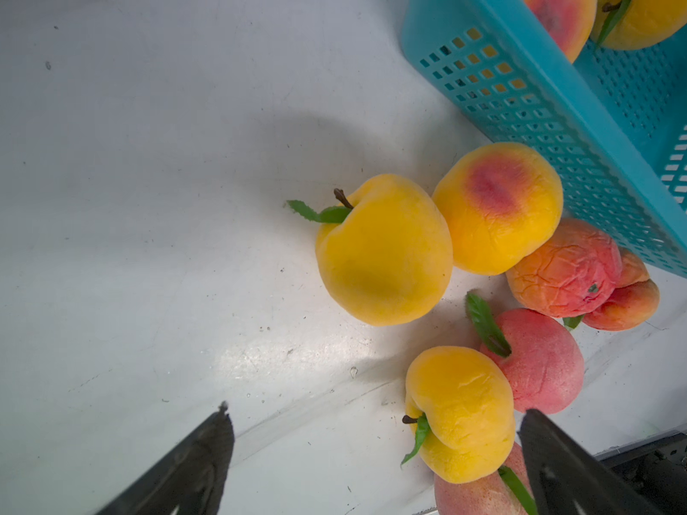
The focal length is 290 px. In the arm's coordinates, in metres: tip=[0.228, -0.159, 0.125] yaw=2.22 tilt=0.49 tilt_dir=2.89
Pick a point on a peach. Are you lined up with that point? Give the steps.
Peach: at (563, 280)
Spot straight below the gripper: (302, 310)
Offset right in the picture ≈ 0.155 m
Offset up in the picture ≈ 0.021 m
Picture right, in the arm's axes = (cos(yaw), sin(yaw)) = (cos(2.22), sin(2.22)) = (-0.605, 0.797)
Picture up, in the arm's axes = (-sin(yaw), cos(yaw)) = (-0.797, -0.605)
Move = offset right × picture right + offset up × picture up = 0.155 × (-0.605, 0.797) + 0.021 × (-0.797, -0.605) = (-0.111, 0.111) m
Goal = tip + move = (0.228, -0.159) + (-0.111, 0.111) = (0.117, -0.048) m
Length of the move = √((-0.111)² + 0.111²) = 0.157 m
Lined up (within 0.02 m)? 0.157 ≥ 0.02, so no
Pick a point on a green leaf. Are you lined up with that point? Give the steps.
Green leaf: at (489, 331)
Spot straight below the gripper: (302, 310)
Offset right in the picture ≈ 0.141 m
Offset up in the picture ≈ -0.028 m
Picture right, in the arm's axes = (cos(yaw), sin(yaw)) = (cos(2.22), sin(2.22)) = (-0.605, 0.797)
Picture up, in the arm's axes = (-sin(yaw), cos(yaw)) = (-0.797, -0.605)
Move = offset right × picture right + offset up × picture up = 0.141 × (-0.605, 0.797) + (-0.028) × (-0.797, -0.605) = (-0.063, 0.129) m
Goal = tip + move = (0.228, -0.159) + (-0.063, 0.129) = (0.165, -0.030) m
Length of the move = √((-0.063)² + 0.129²) = 0.144 m
Lined up (within 0.02 m)? 0.144 ≥ 0.02, so no
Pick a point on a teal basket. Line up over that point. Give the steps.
Teal basket: at (646, 124)
Spot straight below the gripper: (302, 310)
Offset right in the picture ≈ 0.333 m
Offset up in the picture ≈ 0.138 m
Picture right, in the arm's axes = (cos(yaw), sin(yaw)) = (cos(2.22), sin(2.22)) = (-0.605, 0.797)
Picture up, in the arm's axes = (-sin(yaw), cos(yaw)) = (-0.797, -0.605)
Move = offset right × picture right + offset up × picture up = 0.333 × (-0.605, 0.797) + 0.138 × (-0.797, -0.605) = (-0.311, 0.182) m
Goal = tip + move = (0.228, -0.159) + (-0.311, 0.182) = (-0.083, 0.023) m
Length of the move = √((-0.311)² + 0.182²) = 0.360 m
Lined up to begin with (within 0.02 m)? 0.360 ≥ 0.02, so no
